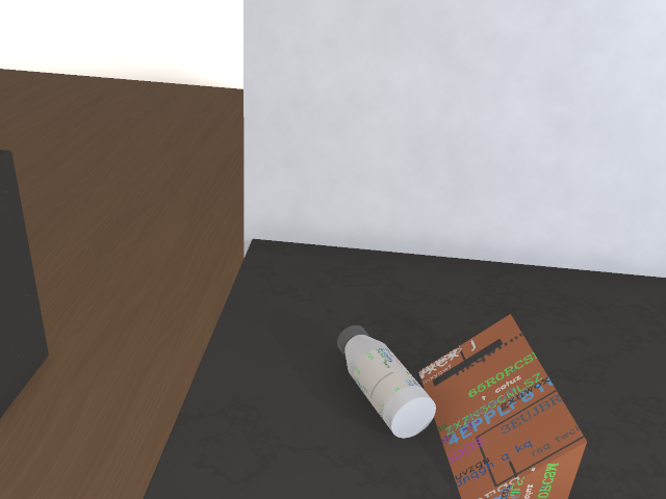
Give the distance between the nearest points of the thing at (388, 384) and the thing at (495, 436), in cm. 1.3 cm
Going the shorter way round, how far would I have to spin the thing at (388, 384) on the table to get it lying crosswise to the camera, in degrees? 65 deg
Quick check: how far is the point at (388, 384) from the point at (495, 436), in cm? 9.3 cm
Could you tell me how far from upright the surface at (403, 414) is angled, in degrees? 1 deg
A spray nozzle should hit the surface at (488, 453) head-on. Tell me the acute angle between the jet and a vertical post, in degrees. 40 deg
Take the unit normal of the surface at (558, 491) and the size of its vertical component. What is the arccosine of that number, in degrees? 90 deg
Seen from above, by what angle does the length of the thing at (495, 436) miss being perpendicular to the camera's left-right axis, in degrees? 8 deg
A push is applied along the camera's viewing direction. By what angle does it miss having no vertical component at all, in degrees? 28 deg
